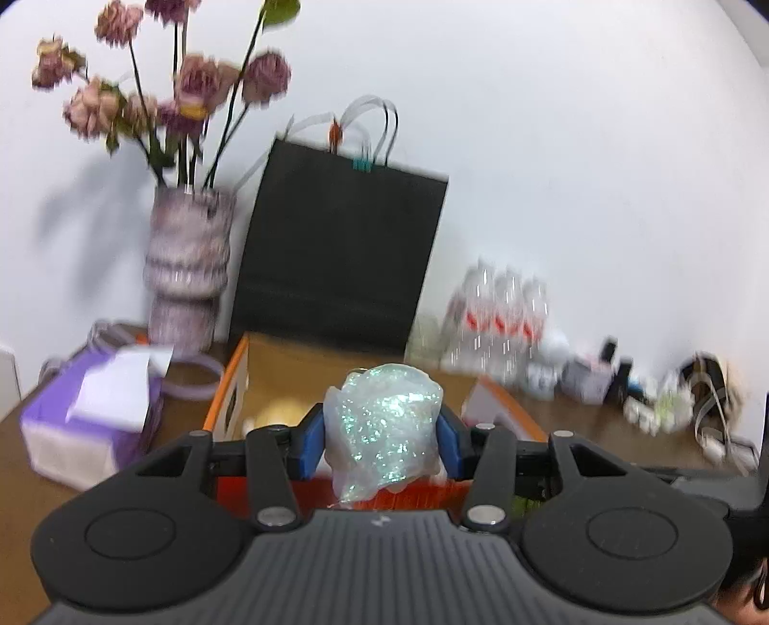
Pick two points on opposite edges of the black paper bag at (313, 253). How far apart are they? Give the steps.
Actual size ≈ 24.6 cm
Edges: (246, 237), (424, 281)
Size in pixels = √((424 − 246)² + (281 − 237)²) = 183 px
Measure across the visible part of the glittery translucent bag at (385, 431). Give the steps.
Actual size ≈ 4.9 cm
Edges: (372, 367), (398, 490)
Size in pixels = √((398 − 372)² + (490 − 367)²) = 126 px
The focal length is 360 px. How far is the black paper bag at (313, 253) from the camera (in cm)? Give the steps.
Distance = focal length × actual size ÷ size in pixels = 360 × 24.6 ÷ 183 = 48.4 cm
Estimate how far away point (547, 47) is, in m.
0.510
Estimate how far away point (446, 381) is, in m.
0.485
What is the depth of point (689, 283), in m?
0.774
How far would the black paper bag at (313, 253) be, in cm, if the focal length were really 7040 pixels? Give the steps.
Distance = focal length × actual size ÷ size in pixels = 7040 × 24.6 ÷ 183 = 946.4 cm
